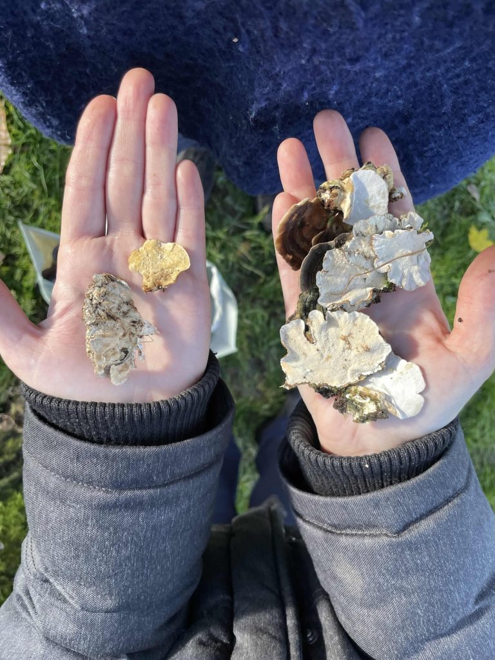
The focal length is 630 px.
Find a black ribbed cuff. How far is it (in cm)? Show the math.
Location: (132, 414)
Edges: (41, 416), (205, 410)
Apparent span = √((205 − 41)² + (416 − 410)²) = 164 px
Actual span ≈ 7.5 cm
Depth = focal length × actual span / apparent span = 630 × 7.5 / 164 = 28.8 cm
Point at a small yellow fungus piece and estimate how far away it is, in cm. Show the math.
Location: (158, 263)
Edges: (129, 269), (189, 258)
Apparent span = √((189 − 129)² + (269 − 258)²) = 61 px
Actual span ≈ 2.8 cm
Depth = focal length × actual span / apparent span = 630 × 2.8 / 61 = 28.9 cm
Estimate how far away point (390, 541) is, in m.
0.278
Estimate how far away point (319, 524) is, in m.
0.296
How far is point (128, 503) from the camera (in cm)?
28.1
